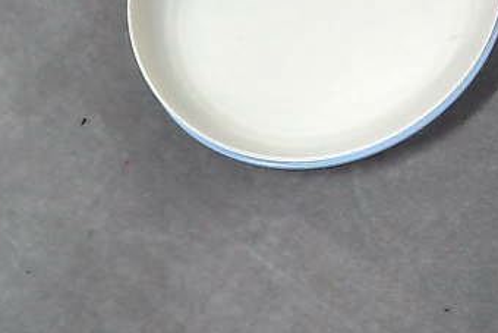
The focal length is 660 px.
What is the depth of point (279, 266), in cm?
35.1
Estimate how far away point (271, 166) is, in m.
0.348
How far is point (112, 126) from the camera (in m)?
0.402
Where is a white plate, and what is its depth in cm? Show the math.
Position in the image: (300, 40)
Endpoints: (132, 41), (494, 41)
Size in the image = 494 - 132 = 362 px
True size ≈ 19.5 cm
Depth = focal length · true size / size in the image = 660 · 19.5 / 362 = 35.6 cm
